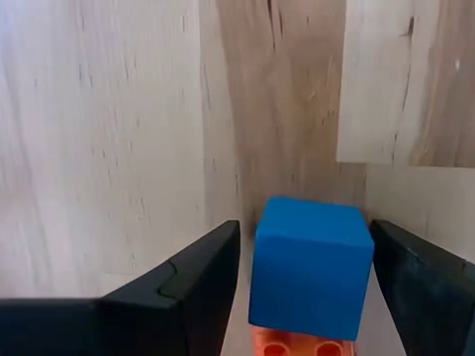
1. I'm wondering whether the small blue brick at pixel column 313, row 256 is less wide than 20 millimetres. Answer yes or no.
No
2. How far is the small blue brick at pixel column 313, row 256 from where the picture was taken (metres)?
0.083
